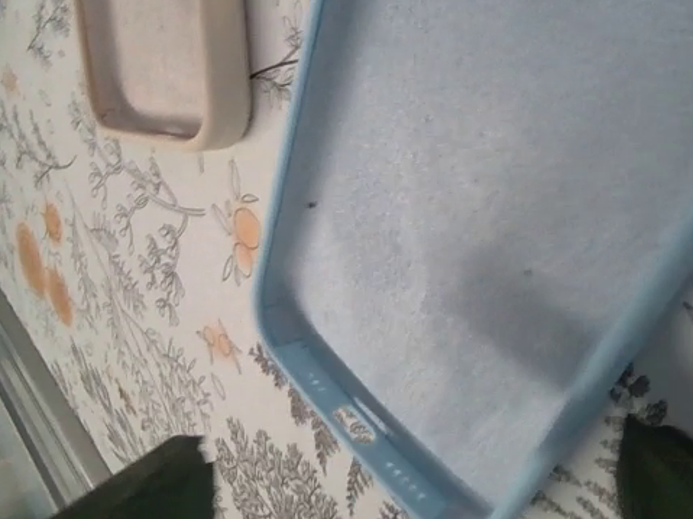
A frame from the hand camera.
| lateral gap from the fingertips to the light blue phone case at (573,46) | right: 2.0 cm |
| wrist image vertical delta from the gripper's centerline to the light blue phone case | up: 5.9 cm |
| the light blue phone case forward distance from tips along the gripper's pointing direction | 2.3 cm |
